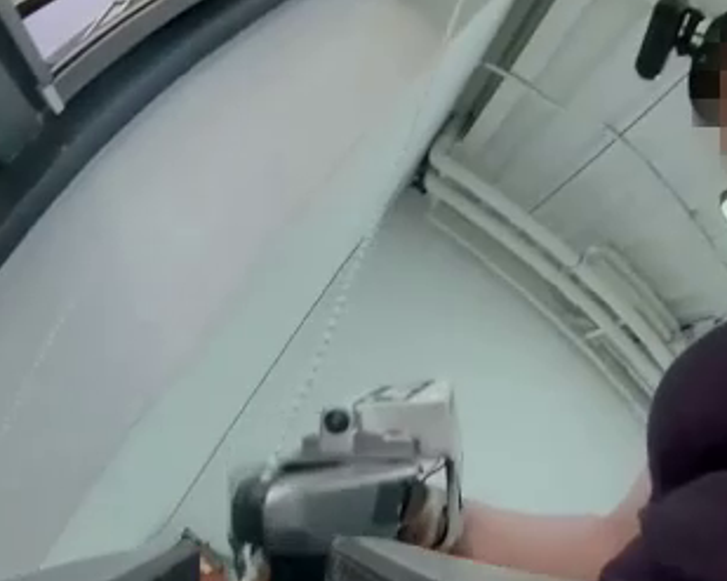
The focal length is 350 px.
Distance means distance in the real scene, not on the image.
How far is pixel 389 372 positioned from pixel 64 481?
1830 mm

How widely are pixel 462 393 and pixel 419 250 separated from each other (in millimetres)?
895

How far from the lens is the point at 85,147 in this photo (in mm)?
301

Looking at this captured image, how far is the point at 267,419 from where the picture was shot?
5.508 feet

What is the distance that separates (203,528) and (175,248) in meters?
1.473

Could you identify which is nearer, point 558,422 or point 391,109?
point 391,109

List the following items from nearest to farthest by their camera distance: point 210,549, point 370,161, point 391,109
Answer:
point 391,109 → point 370,161 → point 210,549

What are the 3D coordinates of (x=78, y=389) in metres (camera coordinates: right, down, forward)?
(-0.244, 0.077, 0.235)

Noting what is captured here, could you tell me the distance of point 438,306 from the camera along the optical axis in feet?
7.156

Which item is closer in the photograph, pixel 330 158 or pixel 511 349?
pixel 330 158

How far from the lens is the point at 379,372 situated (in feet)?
6.394

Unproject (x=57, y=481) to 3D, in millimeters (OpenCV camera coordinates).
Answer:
(-259, 156, 202)

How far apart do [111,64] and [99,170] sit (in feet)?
0.422

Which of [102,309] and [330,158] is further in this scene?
[330,158]

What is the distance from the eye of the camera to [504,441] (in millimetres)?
2044

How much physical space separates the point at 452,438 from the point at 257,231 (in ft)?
0.805

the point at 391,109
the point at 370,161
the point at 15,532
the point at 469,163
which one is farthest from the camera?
the point at 469,163

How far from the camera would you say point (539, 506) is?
1.982 meters

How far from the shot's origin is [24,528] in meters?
0.176

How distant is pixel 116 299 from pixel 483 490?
2224mm

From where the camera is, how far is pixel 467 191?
6.782ft

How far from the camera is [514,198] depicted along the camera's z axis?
2.277 m

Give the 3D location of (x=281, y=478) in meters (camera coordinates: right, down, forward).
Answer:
(-0.027, 0.066, 0.111)
